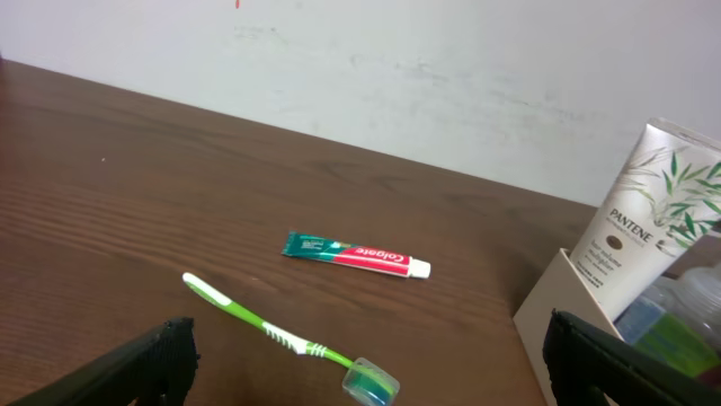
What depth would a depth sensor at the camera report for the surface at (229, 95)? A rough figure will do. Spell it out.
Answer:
Five hundred eighty-eight millimetres.
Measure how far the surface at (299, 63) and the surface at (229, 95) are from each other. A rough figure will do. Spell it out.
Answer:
One hundred twenty-eight millimetres.
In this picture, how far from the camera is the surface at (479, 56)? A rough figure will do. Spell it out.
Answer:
Five hundred thirty-six millimetres.
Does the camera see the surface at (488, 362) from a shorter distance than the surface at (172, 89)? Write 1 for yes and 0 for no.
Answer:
1
